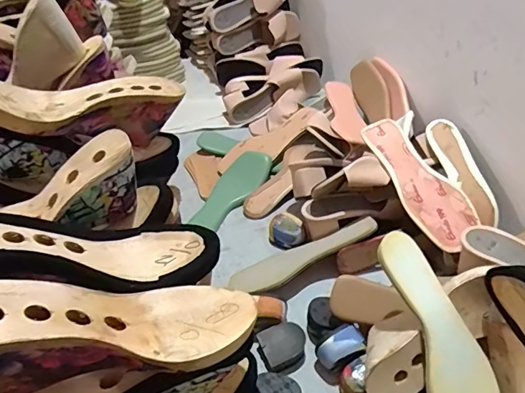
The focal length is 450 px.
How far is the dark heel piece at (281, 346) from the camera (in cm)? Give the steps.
Edge pixels: (282, 322), (282, 372)
Actual size ≈ 6.7 cm
Apparent size = 372 - 322 = 50 px
Depth = focal length · actual size / apparent size = 450 · 6.7 / 50 = 60.3 cm
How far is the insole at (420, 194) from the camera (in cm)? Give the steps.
Edge pixels: (362, 129), (463, 232)
Actual size ≈ 21.6 cm
Apparent size = √((463 - 362)² + (232 - 129)²) = 144 px
Depth = focal length · actual size / apparent size = 450 · 21.6 / 144 = 67.5 cm
